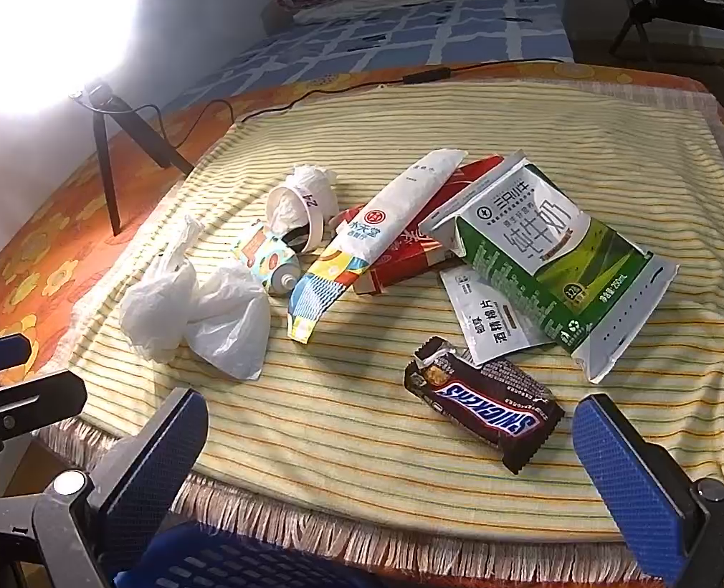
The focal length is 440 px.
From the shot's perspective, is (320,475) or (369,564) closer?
(369,564)

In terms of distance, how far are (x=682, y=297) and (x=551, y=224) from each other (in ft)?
0.333

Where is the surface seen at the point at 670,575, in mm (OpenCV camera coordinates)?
(54, 53, 53)

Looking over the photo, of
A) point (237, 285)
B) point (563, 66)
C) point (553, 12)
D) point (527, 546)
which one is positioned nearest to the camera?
point (527, 546)

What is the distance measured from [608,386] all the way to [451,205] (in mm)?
149

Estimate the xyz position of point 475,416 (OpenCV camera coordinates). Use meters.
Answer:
(0.056, 0.062, 0.211)

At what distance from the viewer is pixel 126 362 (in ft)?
1.052

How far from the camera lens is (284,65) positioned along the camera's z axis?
0.924m

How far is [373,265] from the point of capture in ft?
0.951

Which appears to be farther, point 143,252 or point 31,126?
point 31,126

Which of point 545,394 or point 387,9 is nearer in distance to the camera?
point 545,394

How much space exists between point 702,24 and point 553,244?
3.401 ft

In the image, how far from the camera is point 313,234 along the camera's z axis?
32.4 cm

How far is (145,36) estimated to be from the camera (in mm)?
943

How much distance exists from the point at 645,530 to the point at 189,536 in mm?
312

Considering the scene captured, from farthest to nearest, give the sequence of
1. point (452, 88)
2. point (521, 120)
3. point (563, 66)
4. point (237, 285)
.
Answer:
1. point (563, 66)
2. point (452, 88)
3. point (521, 120)
4. point (237, 285)

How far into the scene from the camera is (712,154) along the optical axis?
31.1cm

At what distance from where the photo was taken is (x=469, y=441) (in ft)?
0.710

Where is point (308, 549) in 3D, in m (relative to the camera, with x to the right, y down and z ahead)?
(-0.029, 0.133, 0.201)

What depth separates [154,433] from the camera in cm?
9.0

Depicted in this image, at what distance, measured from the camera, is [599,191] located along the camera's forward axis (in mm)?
314

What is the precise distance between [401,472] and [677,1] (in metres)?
1.058

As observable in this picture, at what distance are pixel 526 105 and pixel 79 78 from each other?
21.01 inches
